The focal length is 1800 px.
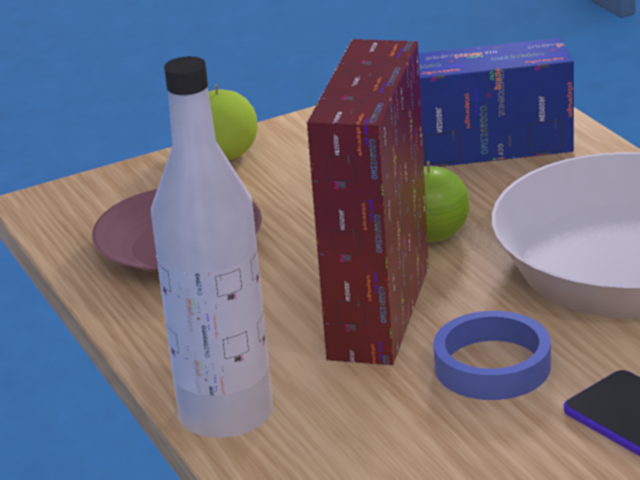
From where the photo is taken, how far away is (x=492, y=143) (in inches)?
69.28

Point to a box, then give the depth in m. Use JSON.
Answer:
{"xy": [496, 102], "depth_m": 1.738}

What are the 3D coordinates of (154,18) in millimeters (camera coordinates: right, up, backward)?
(-382, 511, -4149)

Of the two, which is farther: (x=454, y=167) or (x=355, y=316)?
(x=454, y=167)

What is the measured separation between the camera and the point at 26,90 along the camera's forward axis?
3852mm

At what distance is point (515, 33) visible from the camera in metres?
3.930

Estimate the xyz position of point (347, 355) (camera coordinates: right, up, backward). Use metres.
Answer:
(0.023, -0.095, -1.477)

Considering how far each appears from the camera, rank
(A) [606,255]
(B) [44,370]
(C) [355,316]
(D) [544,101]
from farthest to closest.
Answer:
(B) [44,370], (D) [544,101], (A) [606,255], (C) [355,316]

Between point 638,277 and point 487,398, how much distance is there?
0.716 ft

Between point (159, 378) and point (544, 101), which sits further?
point (544, 101)

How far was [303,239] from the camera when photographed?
65.45 inches

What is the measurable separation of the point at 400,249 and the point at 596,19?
8.528 ft

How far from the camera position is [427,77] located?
5.636 ft

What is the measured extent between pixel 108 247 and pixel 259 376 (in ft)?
0.992

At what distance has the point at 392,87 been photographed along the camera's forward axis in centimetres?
141.7

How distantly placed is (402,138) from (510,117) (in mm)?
320

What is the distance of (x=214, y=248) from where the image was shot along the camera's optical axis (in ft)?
4.328

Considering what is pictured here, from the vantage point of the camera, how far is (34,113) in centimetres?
375.0
